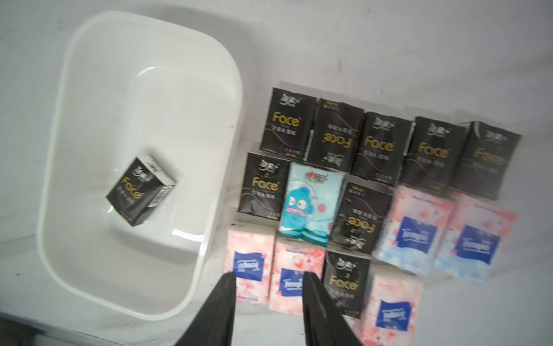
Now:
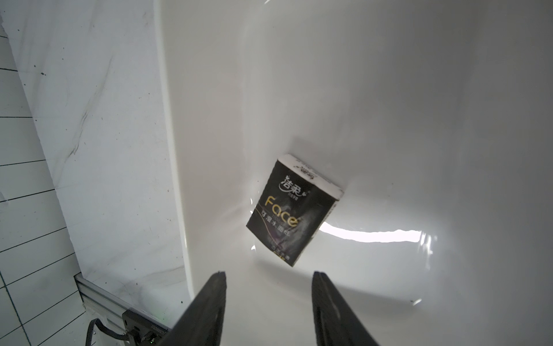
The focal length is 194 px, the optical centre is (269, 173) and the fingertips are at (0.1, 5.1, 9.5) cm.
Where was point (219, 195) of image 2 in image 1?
[86, 169]
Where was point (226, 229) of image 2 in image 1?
[89, 197]
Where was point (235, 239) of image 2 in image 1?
[95, 205]
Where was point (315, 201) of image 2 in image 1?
[153, 184]
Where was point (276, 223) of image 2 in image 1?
[126, 195]
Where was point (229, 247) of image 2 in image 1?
[87, 209]
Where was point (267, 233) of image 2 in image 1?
[119, 202]
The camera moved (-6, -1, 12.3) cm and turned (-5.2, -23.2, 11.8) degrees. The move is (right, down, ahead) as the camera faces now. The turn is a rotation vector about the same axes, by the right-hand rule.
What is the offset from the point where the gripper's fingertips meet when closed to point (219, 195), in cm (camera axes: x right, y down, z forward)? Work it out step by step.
Match in image 1: (86, 169)
Lens distortion: small
Corrected for the turn = (86, 169) rotated by (5.2, 23.2, -11.8) degrees = (198, 176)
Shift in x = 198 - 219 = -21 px
Pixels from centre = 198 - 269 = -71 px
Depth = (focal length · move right - pixels from centre · move ahead) / shift = (194 · (-6) - (-71) · 12.3) / (-21) = (-1164 - (-873.3)) / (-21) = -290.7 / (-21) = 13.8 cm
Right of the camera = (x - centre x) · depth / focal length = (219 - 269) · 13.8 / 194 = -3.6 cm
Down from the camera = (y - centre y) · depth / focal length = (195 - 173) · 13.8 / 194 = 1.6 cm
Offset = (right, down, depth) - fingertips = (-3.6, 1.6, 13.8) - (0.1, 5.1, 9.5) = (-3.7, -3.5, 4.3) cm
Would closing now pinch that exact spot? no
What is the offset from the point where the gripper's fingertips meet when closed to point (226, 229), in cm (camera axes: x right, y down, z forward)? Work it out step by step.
Match in image 1: (89, 197)
Lens distortion: small
Corrected for the turn = (89, 197) rotated by (5.2, 23.2, -11.8) degrees = (205, 197)
Shift in y = 197 - 229 = -32 px
Pixels from centre = 197 - 173 = 24 px
Depth = (focal length · move down - pixels from centre · move ahead) / shift = (194 · (-1) - 24 · 12.3) / (-32) = (-194 - 295.2) / (-32) = -489.2 / (-32) = 15.3 cm
Right of the camera ≈ -3.4 cm
Down from the camera ≈ 4.1 cm
Offset = (right, down, depth) - fingertips = (-3.4, 4.1, 15.3) - (0.1, 5.1, 9.5) = (-3.5, -1.0, 5.8) cm
Would closing now pinch that exact spot? no
